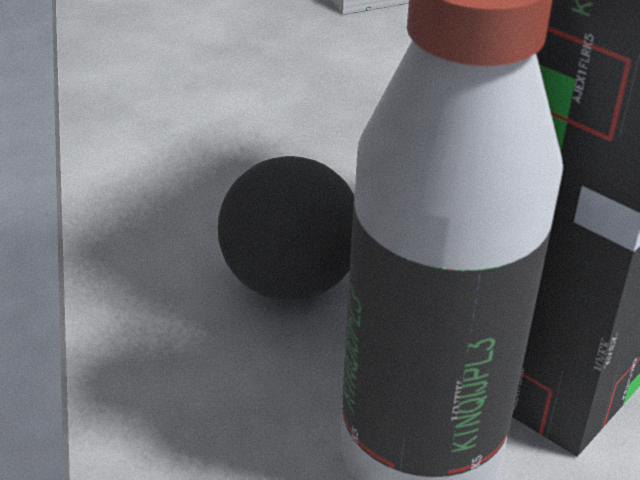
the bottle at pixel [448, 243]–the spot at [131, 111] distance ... 24.5 cm.
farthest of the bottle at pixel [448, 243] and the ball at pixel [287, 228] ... The ball.
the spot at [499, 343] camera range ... 26.9 cm.
